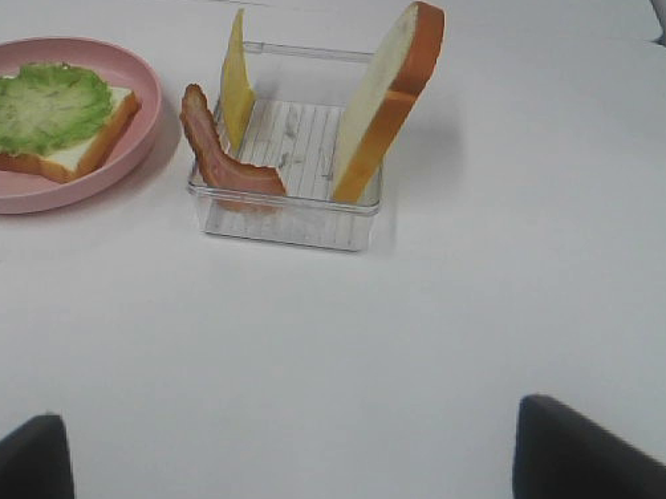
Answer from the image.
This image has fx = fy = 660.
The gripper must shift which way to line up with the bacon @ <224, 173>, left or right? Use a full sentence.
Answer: The side of the gripper that the bacon @ <224, 173> is on is the left.
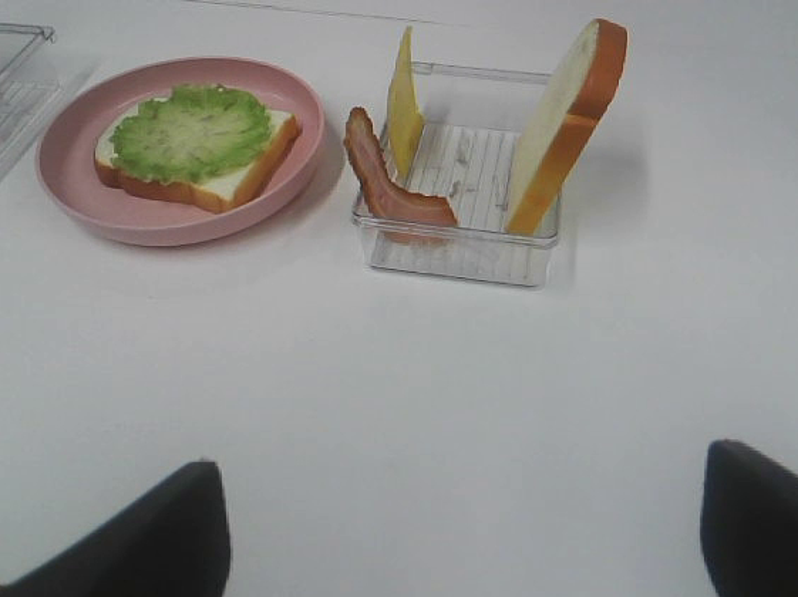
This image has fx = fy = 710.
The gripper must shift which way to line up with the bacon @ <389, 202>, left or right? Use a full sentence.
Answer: The side of the gripper that the bacon @ <389, 202> is on is the left.
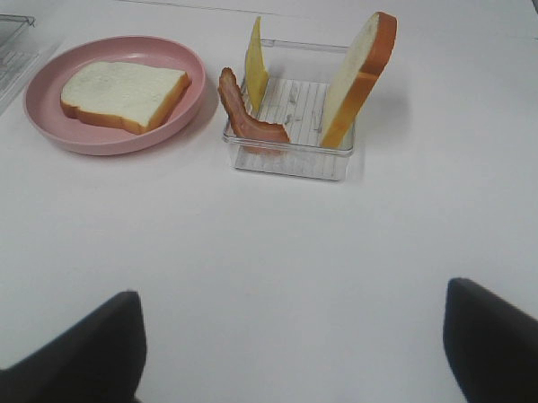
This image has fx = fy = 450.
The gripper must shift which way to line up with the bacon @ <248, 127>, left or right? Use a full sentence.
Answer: The side of the gripper that the bacon @ <248, 127> is on is the left.
